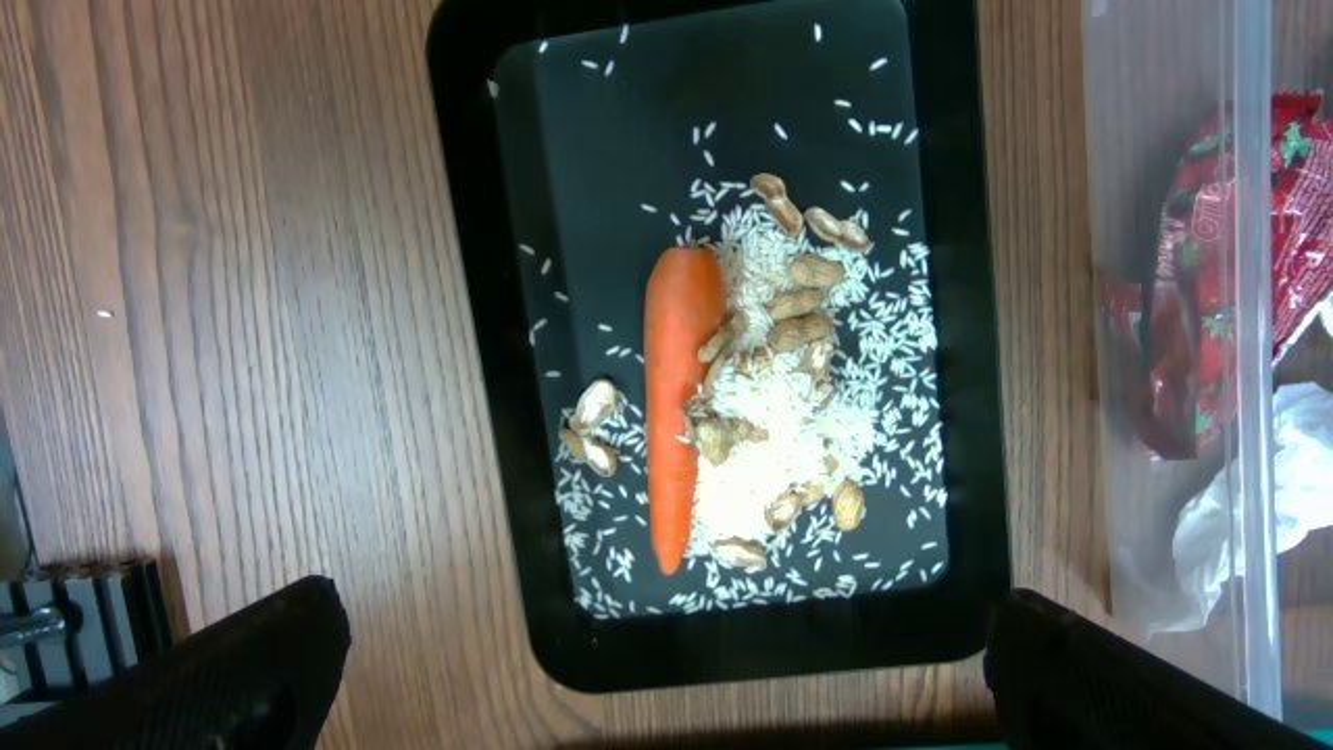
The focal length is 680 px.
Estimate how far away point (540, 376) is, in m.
0.29
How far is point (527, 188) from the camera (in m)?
0.28
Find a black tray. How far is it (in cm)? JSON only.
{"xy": [900, 626], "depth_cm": 29.0}
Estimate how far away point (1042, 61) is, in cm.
26.1
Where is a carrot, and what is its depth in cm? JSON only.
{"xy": [688, 288], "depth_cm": 25.4}
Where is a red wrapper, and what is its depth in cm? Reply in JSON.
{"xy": [1173, 353], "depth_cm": 23.8}
